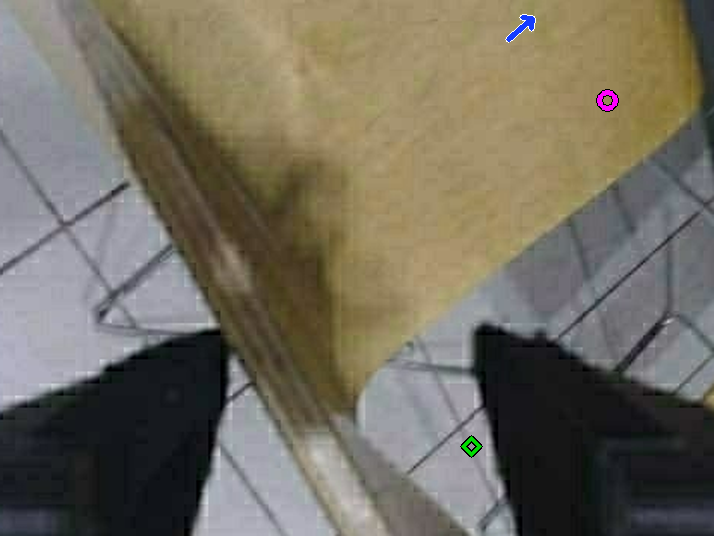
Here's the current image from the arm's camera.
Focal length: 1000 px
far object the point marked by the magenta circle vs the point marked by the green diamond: point marked by the green diamond
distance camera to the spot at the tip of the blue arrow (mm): 636
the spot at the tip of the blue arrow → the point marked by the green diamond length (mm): 818
